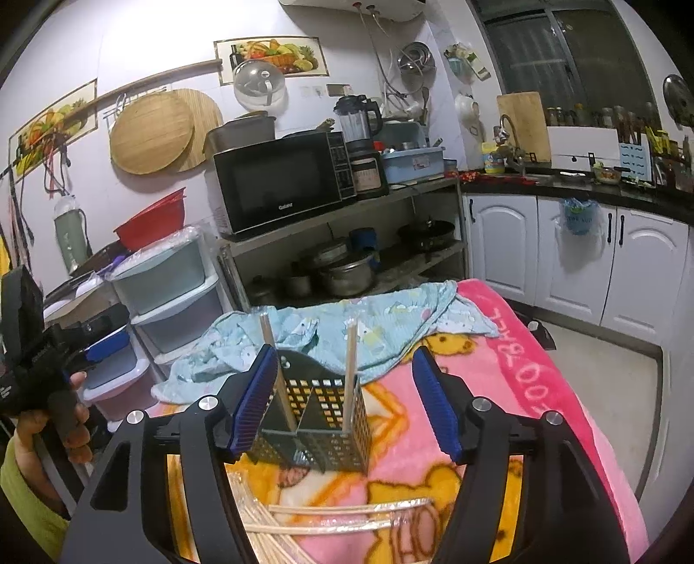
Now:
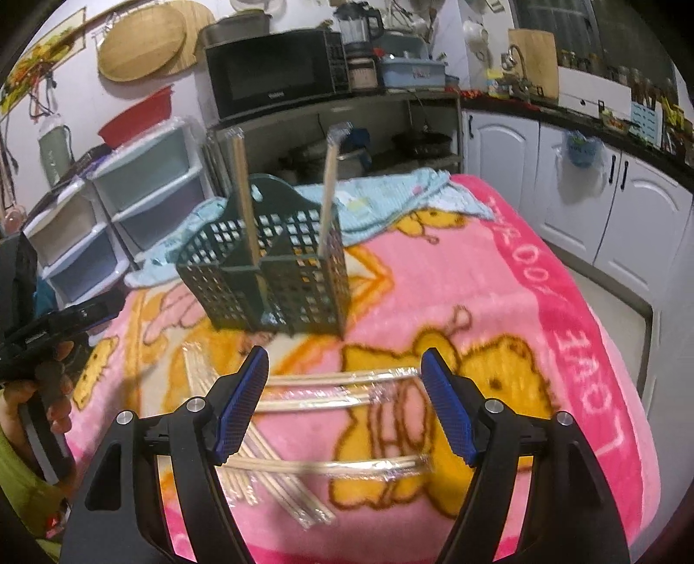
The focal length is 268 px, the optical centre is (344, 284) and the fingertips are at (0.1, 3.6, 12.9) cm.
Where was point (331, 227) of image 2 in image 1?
[354, 400]
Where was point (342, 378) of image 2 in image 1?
[367, 509]
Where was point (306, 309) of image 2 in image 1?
[334, 453]
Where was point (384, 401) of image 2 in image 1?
[402, 524]
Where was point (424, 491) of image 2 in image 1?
out of view
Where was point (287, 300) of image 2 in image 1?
[318, 450]
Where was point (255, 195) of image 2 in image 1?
[284, 365]
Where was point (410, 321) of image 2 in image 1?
[422, 458]
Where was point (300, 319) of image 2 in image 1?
[329, 462]
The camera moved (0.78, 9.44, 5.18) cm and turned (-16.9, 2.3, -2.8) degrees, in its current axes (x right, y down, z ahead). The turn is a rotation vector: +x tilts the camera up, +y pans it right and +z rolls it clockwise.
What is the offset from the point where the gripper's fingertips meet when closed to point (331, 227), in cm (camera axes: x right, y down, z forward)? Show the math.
Same point in image 1: (354, 400)
Lens distortion: too large to triangulate
Depth: about 23.5 cm
Right of the camera: about -1.2 cm
Down from the camera: about -5.2 cm
From the fingertips = (right, down, depth) - fingertips = (-1.2, -5.2, 23.5) - (0.1, 3.6, 12.9) = (-1.3, -8.8, 10.6) cm
Between the fingers? no
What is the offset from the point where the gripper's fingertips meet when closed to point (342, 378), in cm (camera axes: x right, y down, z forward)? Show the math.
Same point in image 1: (367, 509)
Lens distortion: too large to triangulate
Depth: about 24.1 cm
Right of the camera: about -0.2 cm
Down from the camera: about 8.8 cm
From the fingertips = (right, down, depth) - fingertips = (-0.2, 8.8, 24.1) - (0.1, 3.6, 12.9) = (-0.3, 5.2, 11.2) cm
Between the fingers? no
